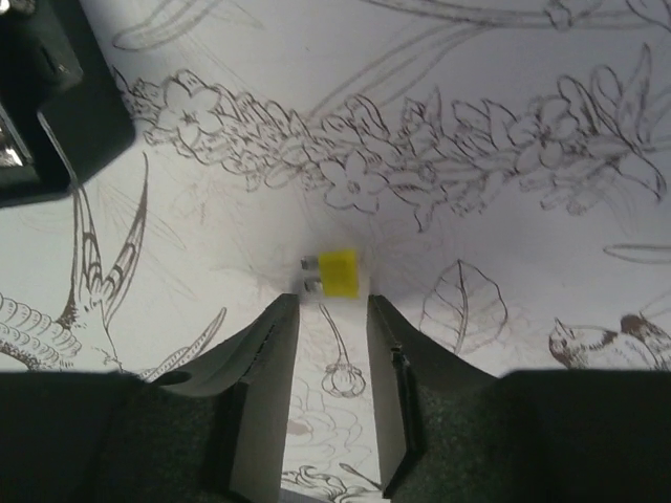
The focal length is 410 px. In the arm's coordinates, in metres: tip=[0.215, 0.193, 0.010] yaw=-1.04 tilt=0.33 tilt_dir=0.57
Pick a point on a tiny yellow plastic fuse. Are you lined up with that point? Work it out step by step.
Tiny yellow plastic fuse: pixel (339, 266)
Going straight down, the gripper lands at: (323, 296)
Gap right in the picture ≈ 0.006 m
Gap up in the picture ≈ 0.014 m
Picture right, in the arm's axes = (cos(yaw), sin(yaw)) = (cos(-1.04), sin(-1.04)) = (0.506, -0.862)
Picture up, in the arm's axes = (-sin(yaw), cos(yaw)) = (0.862, 0.506)
Move = gap right × picture right + gap up × picture up = 0.006 × (0.506, -0.862) + 0.014 × (0.862, 0.506) = (0.015, 0.002) m
Target = tip + move = (0.215, 0.193) + (0.015, 0.002) = (0.230, 0.195) m
Length of the move = √(0.015² + 0.002²) = 0.015 m
Lined up (within 0.02 m)? 0.015 < 0.02, so yes
